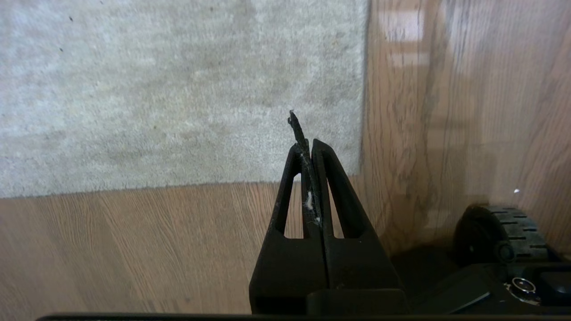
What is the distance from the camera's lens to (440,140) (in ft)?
1.58

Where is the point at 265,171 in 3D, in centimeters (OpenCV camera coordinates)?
(-3.3, 1.6, 49.3)

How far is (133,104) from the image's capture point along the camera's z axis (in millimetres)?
462

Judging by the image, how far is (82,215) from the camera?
22.15 inches

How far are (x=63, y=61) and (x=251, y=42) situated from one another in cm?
29.2

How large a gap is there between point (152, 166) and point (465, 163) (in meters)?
0.54

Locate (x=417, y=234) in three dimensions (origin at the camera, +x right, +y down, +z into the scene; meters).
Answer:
(0.258, 0.142, 0.558)

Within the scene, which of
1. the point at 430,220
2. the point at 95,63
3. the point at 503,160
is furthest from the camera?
the point at 430,220

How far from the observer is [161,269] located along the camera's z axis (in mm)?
608

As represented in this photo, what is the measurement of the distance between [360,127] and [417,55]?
0.438 ft

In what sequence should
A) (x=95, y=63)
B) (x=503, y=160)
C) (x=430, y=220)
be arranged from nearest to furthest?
(x=95, y=63)
(x=503, y=160)
(x=430, y=220)

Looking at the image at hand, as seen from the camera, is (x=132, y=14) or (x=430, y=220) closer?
(x=132, y=14)

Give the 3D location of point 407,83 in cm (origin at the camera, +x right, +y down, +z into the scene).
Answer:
(19.0, -12.2, 44.7)

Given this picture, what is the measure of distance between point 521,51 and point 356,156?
284 mm

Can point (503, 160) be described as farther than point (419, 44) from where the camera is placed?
Yes

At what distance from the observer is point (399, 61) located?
43.6 centimetres

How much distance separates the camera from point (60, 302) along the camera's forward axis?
0.66m

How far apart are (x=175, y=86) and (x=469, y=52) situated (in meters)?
0.45

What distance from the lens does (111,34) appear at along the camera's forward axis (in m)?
0.42

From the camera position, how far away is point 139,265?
606 millimetres

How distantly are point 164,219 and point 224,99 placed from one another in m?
0.27

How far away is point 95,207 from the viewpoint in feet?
1.82
